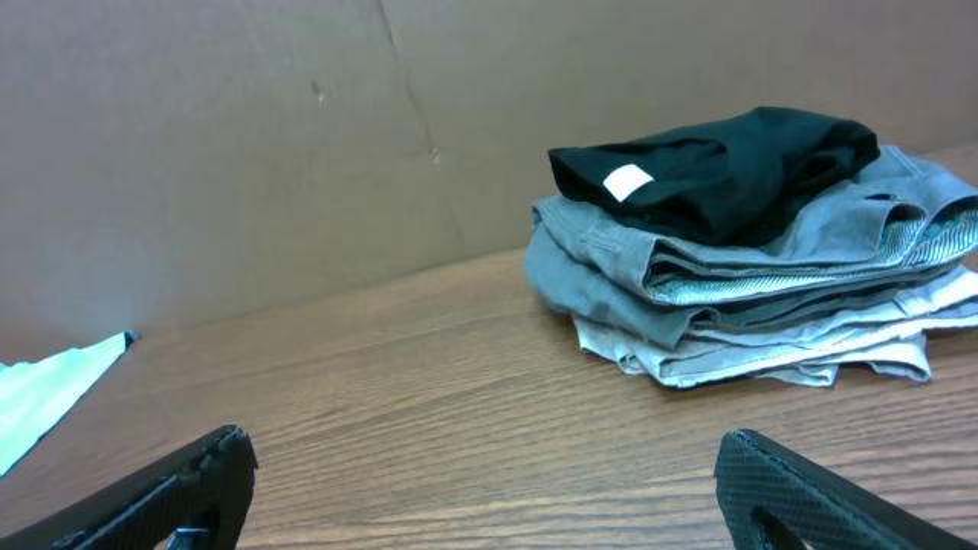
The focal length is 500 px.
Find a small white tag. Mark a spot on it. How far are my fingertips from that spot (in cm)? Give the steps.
Where the fingertips would meet: at (483, 454), depth ~ 9.5 cm
Small white tag: at (630, 176), depth ~ 42.0 cm
Forward = object depth - fingertip depth = 42.0 - 9.5 = 32.5 cm
Right of the fingertips ~ 12.4 cm
Down from the fingertips ~ -11.7 cm
Distance = sqrt(forward**2 + right**2 + down**2) = sqrt(32.5**2 + 12.4**2 + (-11.7)**2) = 36.7 cm
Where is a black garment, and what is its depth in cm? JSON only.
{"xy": [741, 168], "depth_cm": 35.2}
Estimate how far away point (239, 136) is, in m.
0.582
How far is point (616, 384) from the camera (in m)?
0.370
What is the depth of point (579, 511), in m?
0.285
